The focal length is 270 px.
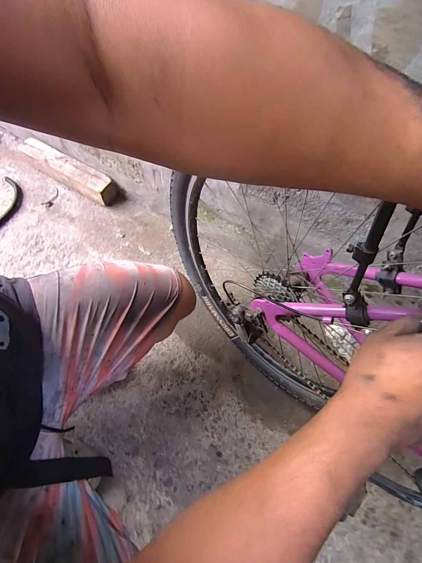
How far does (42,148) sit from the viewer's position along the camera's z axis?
1.029 meters

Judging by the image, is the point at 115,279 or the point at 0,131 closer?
the point at 115,279

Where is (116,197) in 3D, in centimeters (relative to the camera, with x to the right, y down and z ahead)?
(-35.7, -30.8, 103.9)

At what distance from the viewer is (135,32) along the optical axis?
0.142 metres

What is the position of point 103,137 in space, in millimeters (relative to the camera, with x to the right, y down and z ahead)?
(-72, -95, 189)

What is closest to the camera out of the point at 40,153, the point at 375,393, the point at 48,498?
the point at 375,393

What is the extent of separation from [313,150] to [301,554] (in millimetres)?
274

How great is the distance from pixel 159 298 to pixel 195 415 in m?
0.380

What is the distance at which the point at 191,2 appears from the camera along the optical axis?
0.141m

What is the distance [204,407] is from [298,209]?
1.848 ft

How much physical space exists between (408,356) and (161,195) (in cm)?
82.0

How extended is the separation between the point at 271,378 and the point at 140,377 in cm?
36.7

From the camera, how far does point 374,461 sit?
0.212 metres

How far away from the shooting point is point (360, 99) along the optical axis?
6.05 inches

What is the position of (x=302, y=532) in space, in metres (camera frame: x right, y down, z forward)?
(0.068, 0.186, 0.183)

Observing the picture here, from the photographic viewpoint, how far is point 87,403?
0.693m

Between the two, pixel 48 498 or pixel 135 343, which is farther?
pixel 135 343

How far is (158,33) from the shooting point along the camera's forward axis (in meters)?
0.141

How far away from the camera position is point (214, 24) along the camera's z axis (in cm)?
14.1

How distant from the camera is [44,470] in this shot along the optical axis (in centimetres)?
35.7

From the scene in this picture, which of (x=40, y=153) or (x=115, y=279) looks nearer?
(x=115, y=279)

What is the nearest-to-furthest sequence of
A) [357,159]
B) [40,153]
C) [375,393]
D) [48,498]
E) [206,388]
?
[357,159] → [375,393] → [48,498] → [206,388] → [40,153]

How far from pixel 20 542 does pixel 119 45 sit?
0.507 meters
